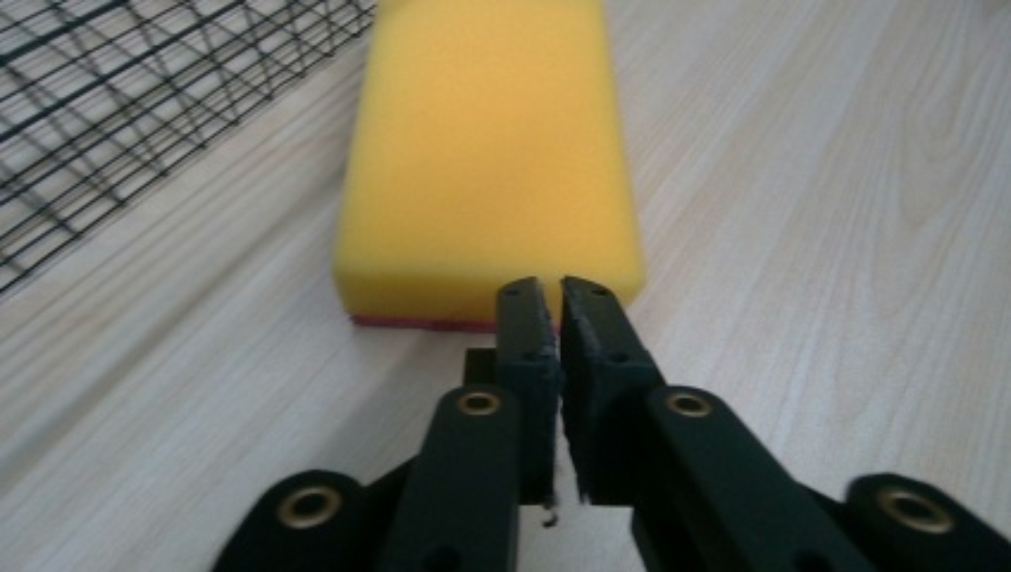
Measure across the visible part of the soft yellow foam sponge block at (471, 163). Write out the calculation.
True size ~ 6.8 cm
Endpoints: (351, 163), (623, 163)
Size in pixels = 623 - 351 = 272 px
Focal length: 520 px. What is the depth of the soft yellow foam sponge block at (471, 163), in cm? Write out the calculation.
Depth = focal length * true size / size in pixels = 520 * 6.8 / 272 = 13.0 cm
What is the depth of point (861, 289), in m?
0.164
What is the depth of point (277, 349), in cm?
13.1
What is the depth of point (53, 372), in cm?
12.1
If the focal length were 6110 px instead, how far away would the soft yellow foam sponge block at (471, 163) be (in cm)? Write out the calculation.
Depth = focal length * true size / size in pixels = 6110 * 6.8 / 272 = 152.8 cm
